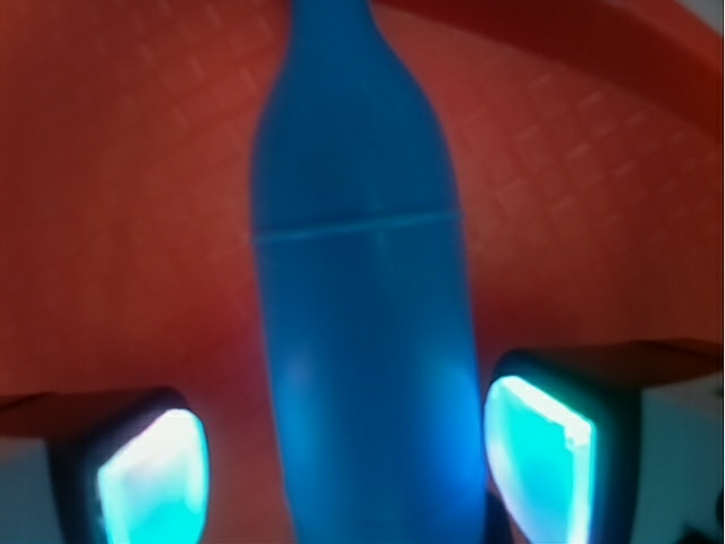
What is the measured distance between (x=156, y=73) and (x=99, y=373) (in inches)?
2.97

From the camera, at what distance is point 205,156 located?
8.7 centimetres

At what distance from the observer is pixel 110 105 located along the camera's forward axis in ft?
0.284

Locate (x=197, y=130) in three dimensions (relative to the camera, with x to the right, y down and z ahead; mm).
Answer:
(-35, -35, 87)

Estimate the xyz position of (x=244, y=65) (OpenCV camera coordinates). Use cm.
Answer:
(-2.4, -5.0, 8.6)

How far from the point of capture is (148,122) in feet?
0.286

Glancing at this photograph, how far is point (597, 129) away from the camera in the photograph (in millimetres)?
89

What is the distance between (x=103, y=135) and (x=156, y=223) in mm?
25

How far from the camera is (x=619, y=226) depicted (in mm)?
91

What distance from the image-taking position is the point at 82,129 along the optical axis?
87 mm

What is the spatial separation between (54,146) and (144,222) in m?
0.030

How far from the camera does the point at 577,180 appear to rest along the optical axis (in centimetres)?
9.0

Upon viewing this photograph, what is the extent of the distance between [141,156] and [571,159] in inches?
4.15

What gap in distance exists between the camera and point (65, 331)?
0.296 ft

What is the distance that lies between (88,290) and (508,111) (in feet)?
0.368

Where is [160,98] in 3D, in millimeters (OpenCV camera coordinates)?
(-44, -43, 87)

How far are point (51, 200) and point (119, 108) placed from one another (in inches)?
1.12

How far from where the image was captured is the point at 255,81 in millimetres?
86
